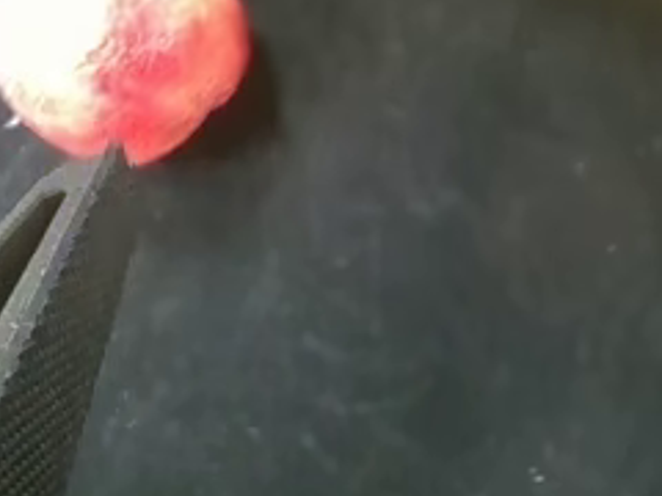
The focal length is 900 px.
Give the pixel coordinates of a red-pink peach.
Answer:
(111, 37)

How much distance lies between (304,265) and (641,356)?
99 millimetres

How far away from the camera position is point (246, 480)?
0.27 meters

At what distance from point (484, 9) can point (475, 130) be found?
0.122 ft

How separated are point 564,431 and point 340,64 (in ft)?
0.41

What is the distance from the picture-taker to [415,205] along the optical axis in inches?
10.22

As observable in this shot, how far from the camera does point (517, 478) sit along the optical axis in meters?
0.24

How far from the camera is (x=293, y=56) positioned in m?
0.28

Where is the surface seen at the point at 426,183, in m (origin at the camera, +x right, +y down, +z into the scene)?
(0.028, -0.019, 0.260)

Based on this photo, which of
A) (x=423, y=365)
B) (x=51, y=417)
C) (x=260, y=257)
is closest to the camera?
(x=51, y=417)

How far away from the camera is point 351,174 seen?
26.7 cm

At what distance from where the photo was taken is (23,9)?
235 mm

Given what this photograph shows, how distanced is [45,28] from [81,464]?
133 millimetres

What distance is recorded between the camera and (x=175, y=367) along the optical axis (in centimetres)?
27.7

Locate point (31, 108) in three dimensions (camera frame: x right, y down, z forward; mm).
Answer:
(-80, -37, 245)

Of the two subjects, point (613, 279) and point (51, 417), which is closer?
point (51, 417)

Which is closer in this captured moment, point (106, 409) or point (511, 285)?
point (511, 285)

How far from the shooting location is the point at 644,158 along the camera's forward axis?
0.24 metres
